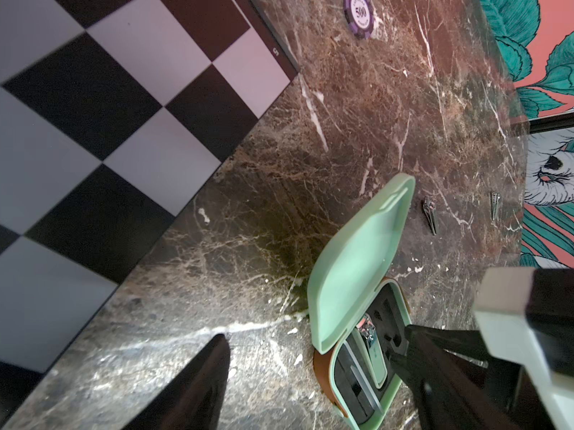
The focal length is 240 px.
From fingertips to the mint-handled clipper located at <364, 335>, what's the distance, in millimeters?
It measures 135 mm.
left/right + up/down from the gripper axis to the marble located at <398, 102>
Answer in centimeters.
Aligning the claw with the marble located at <398, 102> in the gripper's own frame takes 9.1 cm to the right and 6.6 cm up.
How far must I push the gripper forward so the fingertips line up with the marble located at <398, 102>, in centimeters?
22.8 cm forward.
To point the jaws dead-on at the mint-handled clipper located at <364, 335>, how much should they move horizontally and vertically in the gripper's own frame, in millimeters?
It's 42 mm to the right and 100 mm down in the gripper's frame.
